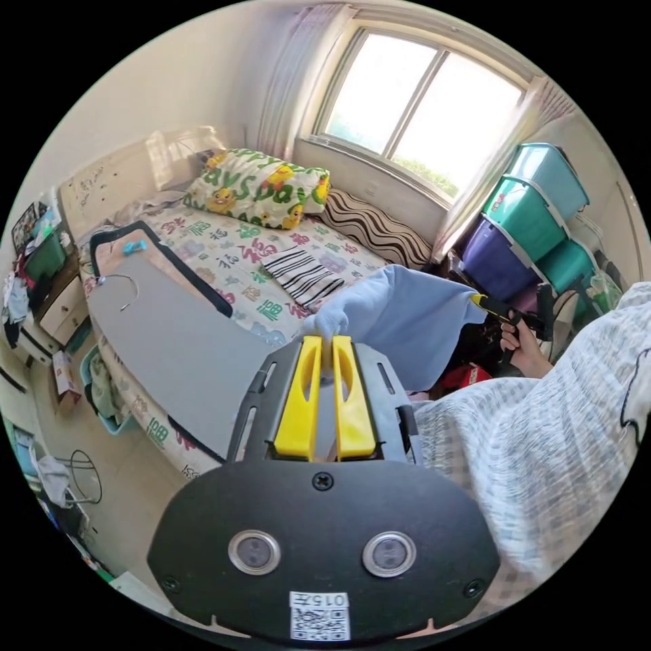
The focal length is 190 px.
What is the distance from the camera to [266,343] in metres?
0.779

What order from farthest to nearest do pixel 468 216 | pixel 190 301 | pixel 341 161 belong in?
pixel 341 161 > pixel 468 216 > pixel 190 301

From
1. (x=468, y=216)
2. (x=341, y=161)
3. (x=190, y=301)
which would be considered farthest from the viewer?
(x=341, y=161)

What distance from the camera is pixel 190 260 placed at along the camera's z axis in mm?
889

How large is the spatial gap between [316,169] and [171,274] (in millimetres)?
1239

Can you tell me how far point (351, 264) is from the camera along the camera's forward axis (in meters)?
1.263

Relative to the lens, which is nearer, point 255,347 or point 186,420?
point 186,420

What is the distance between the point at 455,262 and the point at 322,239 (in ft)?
3.102

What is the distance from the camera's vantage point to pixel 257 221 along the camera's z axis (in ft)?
3.853

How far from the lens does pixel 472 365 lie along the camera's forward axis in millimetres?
1039

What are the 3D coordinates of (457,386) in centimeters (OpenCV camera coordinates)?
(87.4, 36.5, 107.3)

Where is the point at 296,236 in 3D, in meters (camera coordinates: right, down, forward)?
(-0.223, -0.677, 1.243)

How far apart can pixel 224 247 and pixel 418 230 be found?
1.556 meters

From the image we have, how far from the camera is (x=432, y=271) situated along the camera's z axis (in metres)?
1.382

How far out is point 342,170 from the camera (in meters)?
1.374

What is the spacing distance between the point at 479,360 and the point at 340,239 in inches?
53.94

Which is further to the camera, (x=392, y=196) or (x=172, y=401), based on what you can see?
(x=392, y=196)

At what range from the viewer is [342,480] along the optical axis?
0.046 metres

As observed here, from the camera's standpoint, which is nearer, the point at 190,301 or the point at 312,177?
the point at 190,301

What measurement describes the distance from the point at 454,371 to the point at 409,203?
55.99 inches

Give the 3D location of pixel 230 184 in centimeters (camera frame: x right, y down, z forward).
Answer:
(-72.1, -108.9, 104.8)

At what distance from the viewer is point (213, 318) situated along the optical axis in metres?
0.761

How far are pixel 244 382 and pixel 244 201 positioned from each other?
1.253 metres
